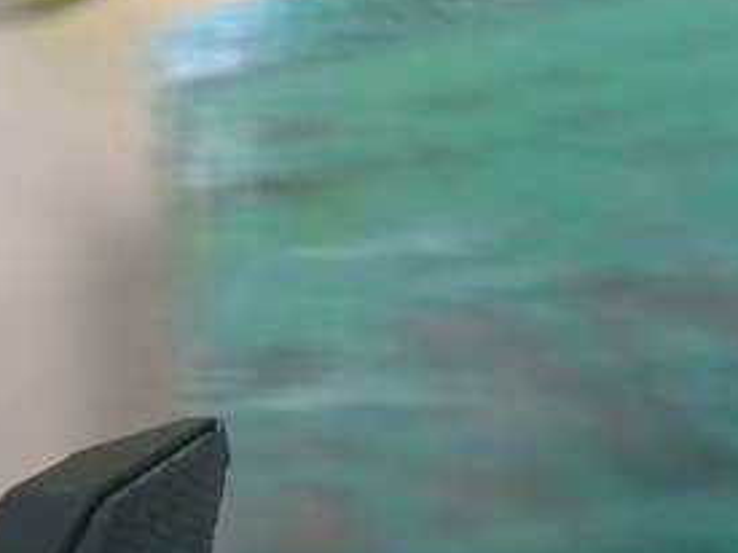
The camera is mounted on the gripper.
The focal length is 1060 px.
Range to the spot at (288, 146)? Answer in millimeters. Maybe 190 mm.
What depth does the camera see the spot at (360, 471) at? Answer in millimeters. 136 mm.
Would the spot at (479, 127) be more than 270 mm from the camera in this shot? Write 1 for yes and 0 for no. 0
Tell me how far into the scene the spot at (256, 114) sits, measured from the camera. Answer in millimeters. It's roughly 198 mm from the lens.
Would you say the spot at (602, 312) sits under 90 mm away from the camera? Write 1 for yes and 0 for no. 0
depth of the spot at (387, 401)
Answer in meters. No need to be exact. I'd estimate 0.14 m.
